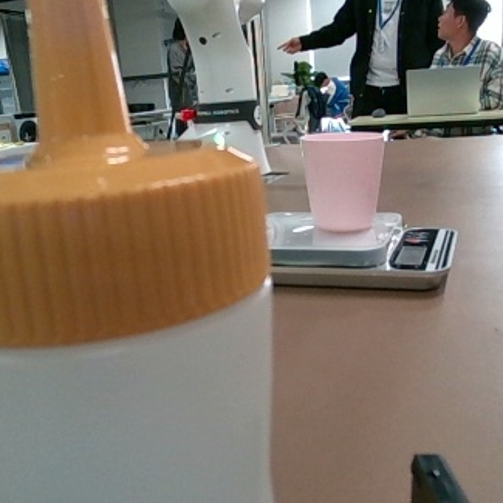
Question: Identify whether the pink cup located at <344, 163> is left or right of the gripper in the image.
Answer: right

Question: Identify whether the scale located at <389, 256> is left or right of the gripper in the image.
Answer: right

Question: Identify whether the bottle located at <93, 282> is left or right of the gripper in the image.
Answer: left

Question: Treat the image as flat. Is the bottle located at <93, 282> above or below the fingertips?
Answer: Above.

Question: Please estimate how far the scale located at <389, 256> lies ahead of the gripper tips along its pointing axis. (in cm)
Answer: 36

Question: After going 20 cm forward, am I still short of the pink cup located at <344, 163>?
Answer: Yep.

